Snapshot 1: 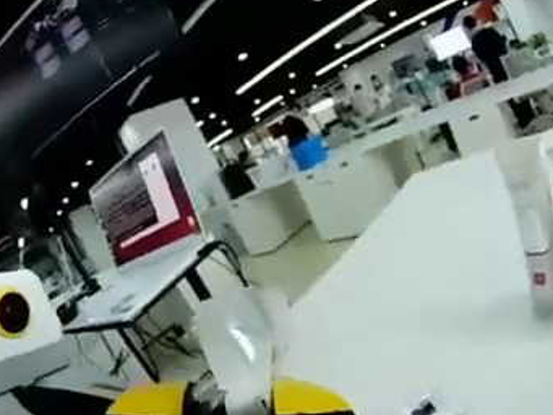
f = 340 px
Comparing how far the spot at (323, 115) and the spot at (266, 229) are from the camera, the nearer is the spot at (266, 229).
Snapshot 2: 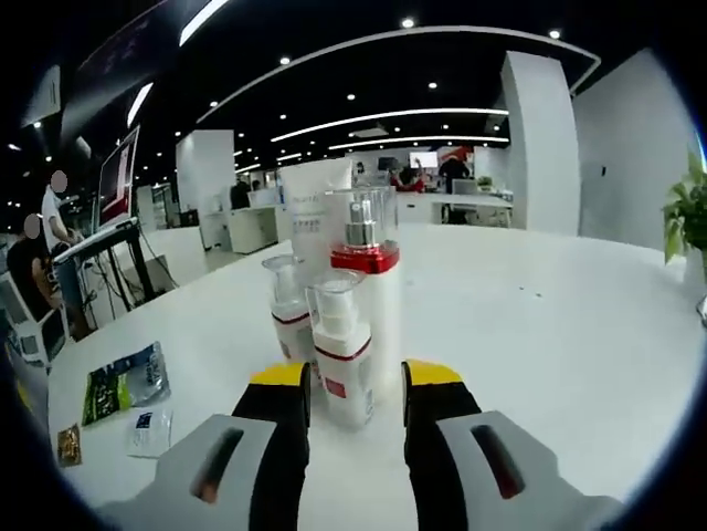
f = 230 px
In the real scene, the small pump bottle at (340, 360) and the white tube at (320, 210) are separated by 0.09 m, point to point.
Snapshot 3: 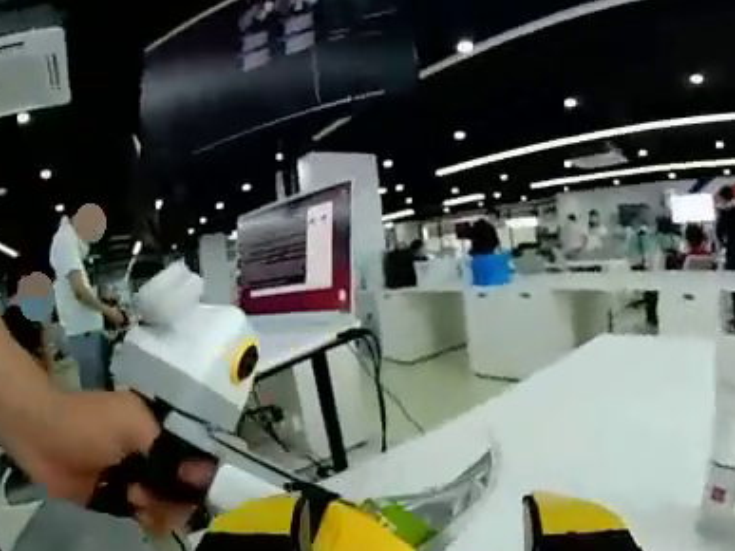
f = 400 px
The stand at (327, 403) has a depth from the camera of 0.82 m.
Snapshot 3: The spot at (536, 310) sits 2.72 m from the camera.
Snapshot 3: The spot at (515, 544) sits 0.30 m from the camera.
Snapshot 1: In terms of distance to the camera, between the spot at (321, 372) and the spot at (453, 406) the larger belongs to the spot at (321, 372).
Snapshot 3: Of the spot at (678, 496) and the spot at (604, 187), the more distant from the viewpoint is the spot at (604, 187).
